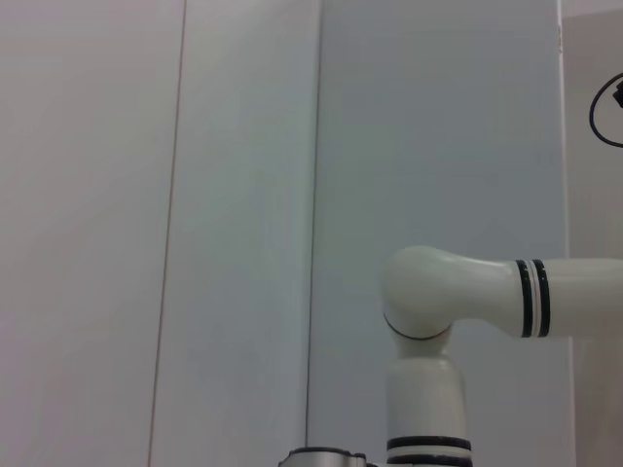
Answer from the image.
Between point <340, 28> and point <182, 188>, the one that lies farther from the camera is point <340, 28>.
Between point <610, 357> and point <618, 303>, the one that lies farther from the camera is point <610, 357>.
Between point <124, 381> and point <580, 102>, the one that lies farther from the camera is point <580, 102>.
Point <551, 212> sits 848 mm from the camera.
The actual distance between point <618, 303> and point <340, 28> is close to 691 mm.
